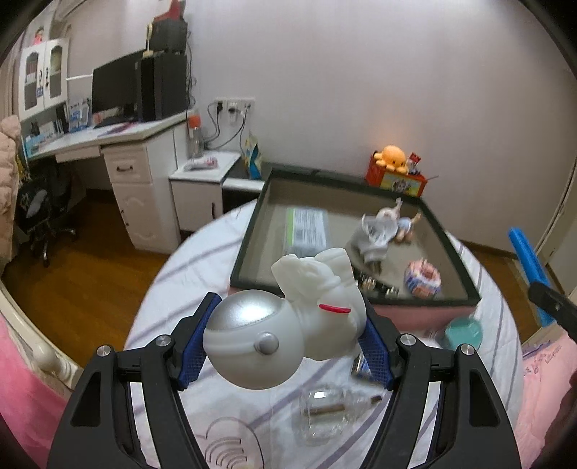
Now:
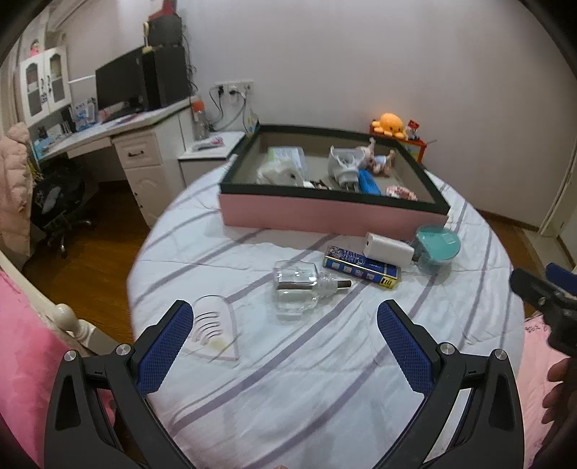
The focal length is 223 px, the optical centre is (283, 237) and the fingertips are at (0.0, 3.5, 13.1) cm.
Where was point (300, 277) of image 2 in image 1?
[331, 400]
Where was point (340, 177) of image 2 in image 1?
[368, 253]
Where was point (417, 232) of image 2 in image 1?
[447, 328]
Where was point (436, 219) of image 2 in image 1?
[465, 312]
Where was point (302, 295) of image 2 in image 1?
[333, 417]
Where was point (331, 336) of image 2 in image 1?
[361, 451]
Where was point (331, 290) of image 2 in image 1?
[363, 409]
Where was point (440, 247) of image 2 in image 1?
[466, 340]
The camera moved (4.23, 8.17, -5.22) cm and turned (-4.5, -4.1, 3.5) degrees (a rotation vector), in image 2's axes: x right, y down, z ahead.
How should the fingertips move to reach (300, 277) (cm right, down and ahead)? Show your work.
Match in image 1: (331, 400)
Lens distortion: too large to triangulate
Estimated depth ≈ 20.4 cm
Right of the camera ≈ 1.7 cm
Down from the camera ≈ 3.7 cm
From the fingertips = (right, down, depth) − fingertips = (1.7, 3.7, 20.4) − (0.0, 3.5, 13.1) = (1.7, 0.2, 7.3) cm
Between the fingers? no
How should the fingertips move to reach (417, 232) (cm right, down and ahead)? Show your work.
Match in image 1: (447, 328)
Lens distortion: too large to triangulate
Estimated depth ≈ 22.3 cm
Right of the camera ≈ 15.6 cm
Down from the camera ≈ -0.6 cm
From the fingertips = (right, down, depth) − fingertips = (15.6, -0.6, 22.3) − (0.0, 3.5, 13.1) = (15.6, -4.1, 9.2) cm
Between the fingers? no
